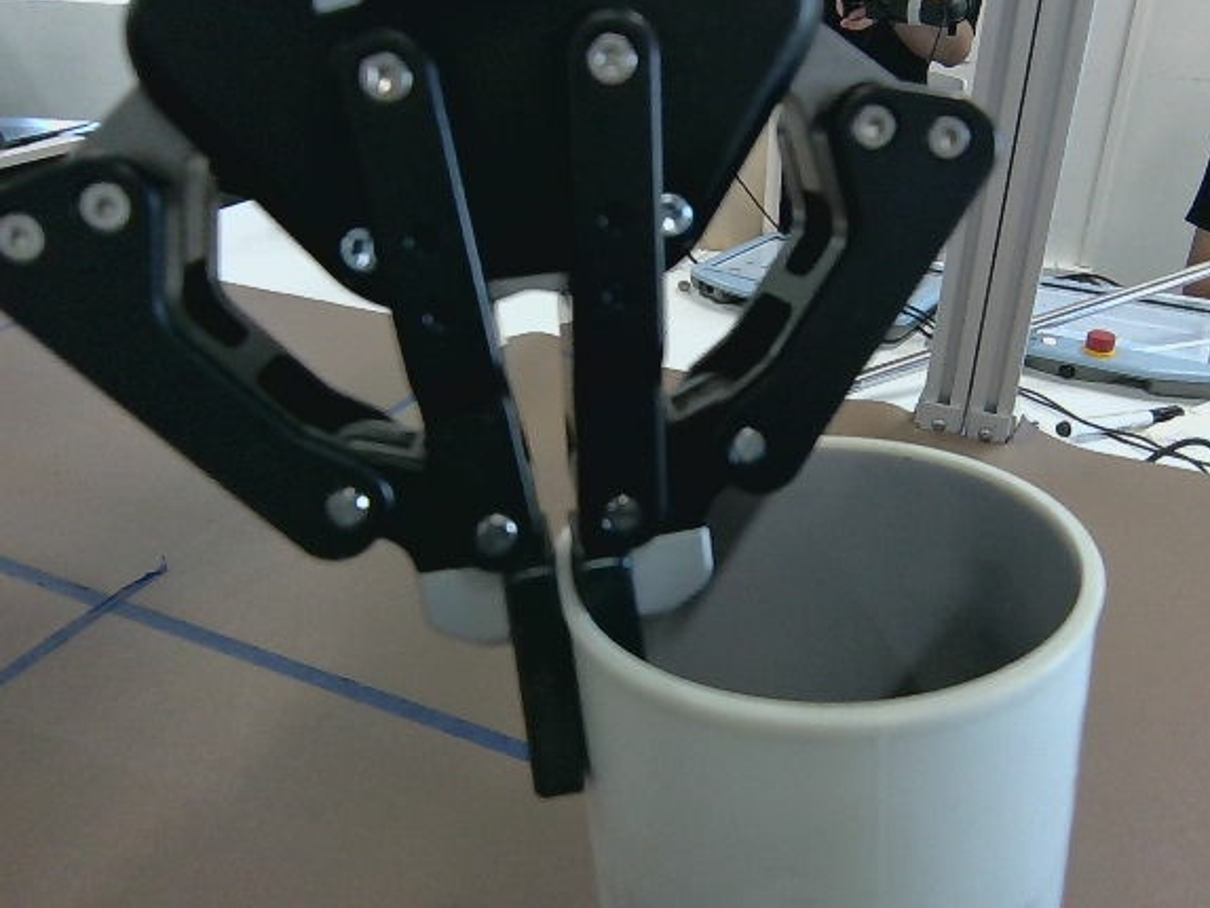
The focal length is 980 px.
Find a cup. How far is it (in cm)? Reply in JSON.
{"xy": [847, 727], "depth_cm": 11.5}
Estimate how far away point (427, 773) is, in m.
0.42
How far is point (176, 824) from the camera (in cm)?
39.8
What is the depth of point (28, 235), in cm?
11.0
